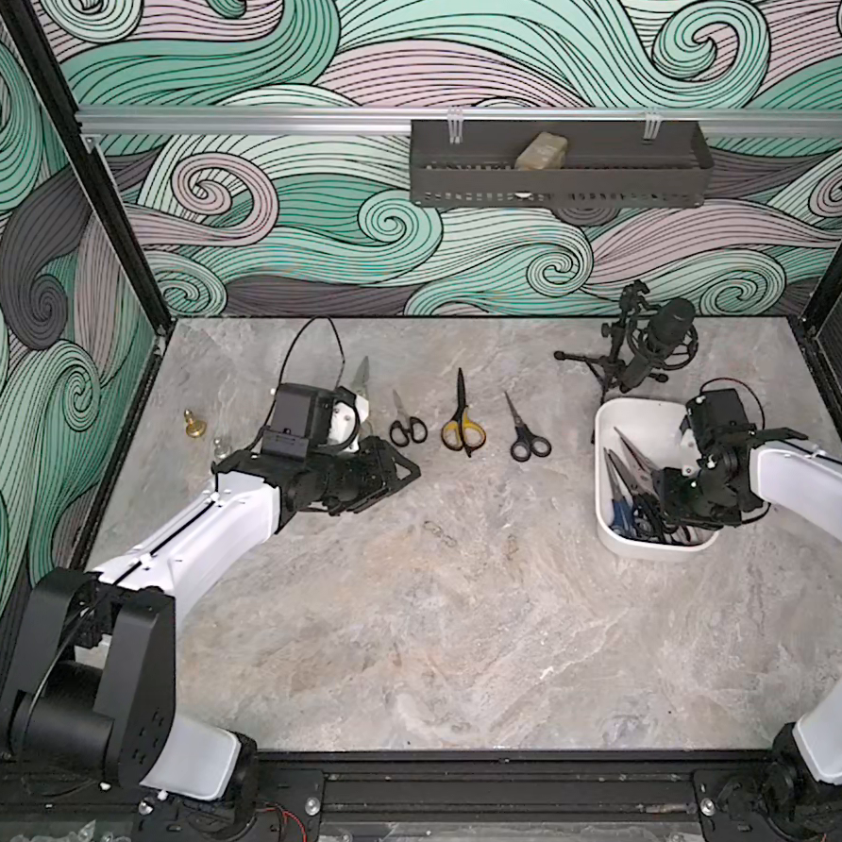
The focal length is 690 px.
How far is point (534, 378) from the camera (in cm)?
116.0
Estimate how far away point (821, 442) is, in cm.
107.4
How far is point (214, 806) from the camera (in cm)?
62.8
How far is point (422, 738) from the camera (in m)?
0.797
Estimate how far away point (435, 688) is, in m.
0.834
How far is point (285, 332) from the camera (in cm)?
121.9
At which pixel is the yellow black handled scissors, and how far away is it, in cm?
(462, 429), 107.0 cm
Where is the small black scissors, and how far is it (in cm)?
(403, 429), 108.7 cm
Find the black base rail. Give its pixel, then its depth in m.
(835, 798), 0.648 m
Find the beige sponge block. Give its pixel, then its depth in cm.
(545, 151), 92.7 cm
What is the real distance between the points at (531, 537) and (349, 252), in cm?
56.8
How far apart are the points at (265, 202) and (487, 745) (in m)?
0.844
